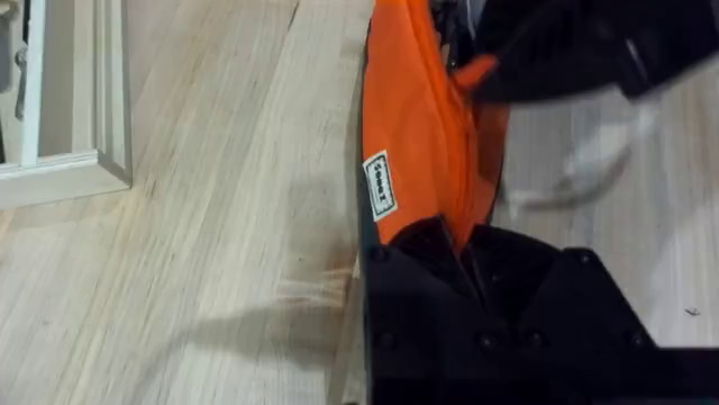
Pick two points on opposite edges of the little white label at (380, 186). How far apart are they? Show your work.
Physical size ≈ 3.5 cm
Opposite edges: (374, 155), (386, 215)
Apparent size = √((386 − 374)² + (215 − 155)²) = 61 px
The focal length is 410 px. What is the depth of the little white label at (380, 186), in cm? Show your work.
Depth = focal length × physical size / apparent size = 410 × 3.5 / 61 = 23.5 cm
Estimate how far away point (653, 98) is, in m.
0.320
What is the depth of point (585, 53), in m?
0.124
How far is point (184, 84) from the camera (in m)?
0.310
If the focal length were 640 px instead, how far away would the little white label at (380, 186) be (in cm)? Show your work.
Depth = focal length × physical size / apparent size = 640 × 3.5 / 61 = 36.7 cm
